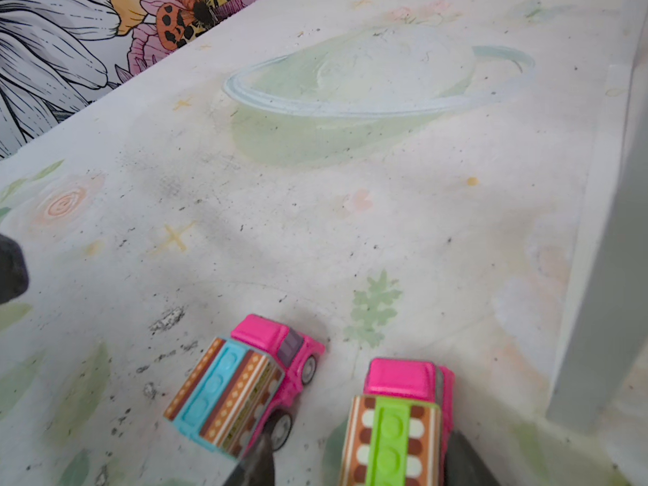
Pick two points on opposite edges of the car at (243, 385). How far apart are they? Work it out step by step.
Actual size ≈ 3.6 cm
Edges: (198, 363), (291, 409)
Size in pixels = sqrt((291 - 198)^2 + (409 - 363)^2) = 104 px
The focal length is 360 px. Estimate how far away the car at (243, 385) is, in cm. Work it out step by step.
Depth = focal length * actual size / size in pixels = 360 * 3.6 / 104 = 12.5 cm
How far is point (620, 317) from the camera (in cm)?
6.3
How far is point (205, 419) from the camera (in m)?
0.108
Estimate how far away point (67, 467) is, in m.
0.148
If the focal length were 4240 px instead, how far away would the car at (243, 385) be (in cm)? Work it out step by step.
Depth = focal length * actual size / size in pixels = 4240 * 3.6 / 104 = 146.8 cm
